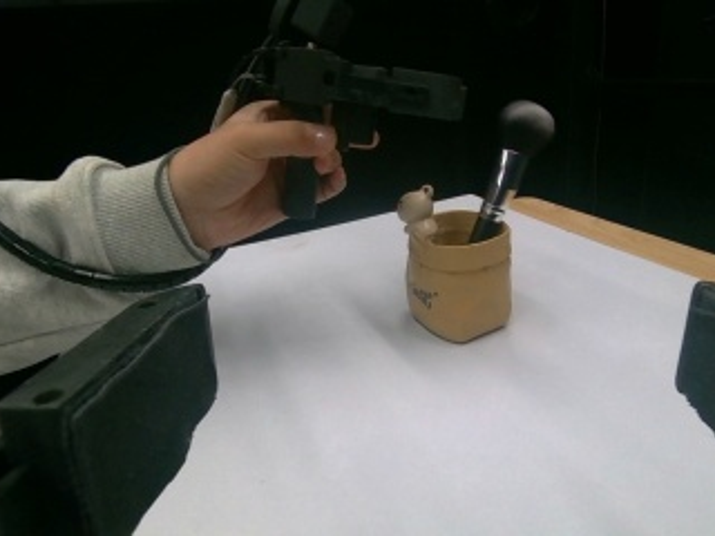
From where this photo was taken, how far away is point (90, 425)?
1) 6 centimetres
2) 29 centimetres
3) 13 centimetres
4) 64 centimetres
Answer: 1
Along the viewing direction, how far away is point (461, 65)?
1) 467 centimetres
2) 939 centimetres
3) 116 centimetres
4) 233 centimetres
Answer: 3
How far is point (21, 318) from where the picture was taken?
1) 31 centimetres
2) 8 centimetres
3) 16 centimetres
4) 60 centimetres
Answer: 1
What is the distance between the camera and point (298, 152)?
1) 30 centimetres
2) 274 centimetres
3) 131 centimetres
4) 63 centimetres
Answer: 1
